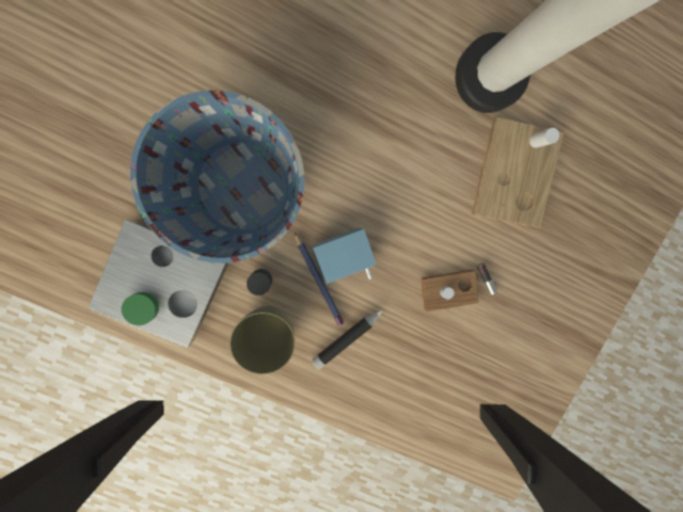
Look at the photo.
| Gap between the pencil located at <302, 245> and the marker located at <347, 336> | 0.4 inches |
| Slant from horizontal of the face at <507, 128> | 0° |
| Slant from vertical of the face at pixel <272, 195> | 90° |
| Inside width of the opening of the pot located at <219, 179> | 5.7 inches |
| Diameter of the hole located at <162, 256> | 1.0 inches |
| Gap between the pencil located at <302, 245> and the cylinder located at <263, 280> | 1.9 inches |
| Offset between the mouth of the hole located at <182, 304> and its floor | 0.6 inches |
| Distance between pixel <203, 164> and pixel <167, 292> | 6.3 inches |
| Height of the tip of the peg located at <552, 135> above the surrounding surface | 1.2 inches |
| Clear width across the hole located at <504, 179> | 0.7 inches |
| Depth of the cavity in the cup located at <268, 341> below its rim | 2.0 inches |
